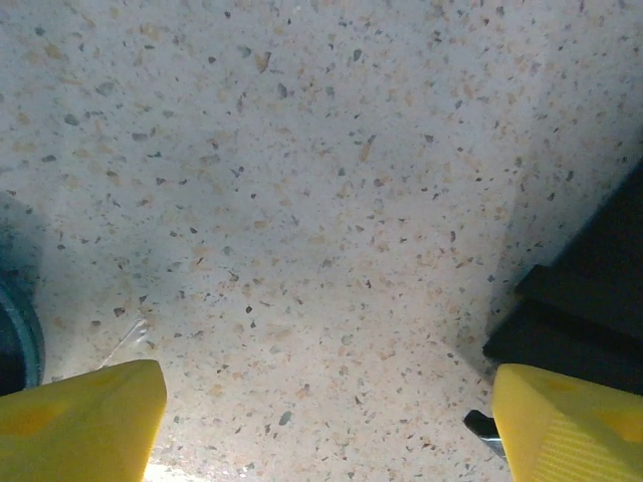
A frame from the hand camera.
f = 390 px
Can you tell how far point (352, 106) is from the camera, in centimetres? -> 12.1 centimetres, roughly.
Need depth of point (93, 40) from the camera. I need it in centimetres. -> Approximately 9.7 centimetres.
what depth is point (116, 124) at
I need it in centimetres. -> I'd say 10.2 centimetres.
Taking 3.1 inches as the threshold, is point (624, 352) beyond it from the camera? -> Yes.
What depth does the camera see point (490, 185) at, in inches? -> About 5.6 inches.
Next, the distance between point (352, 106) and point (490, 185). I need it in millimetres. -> I'd say 60 millimetres.
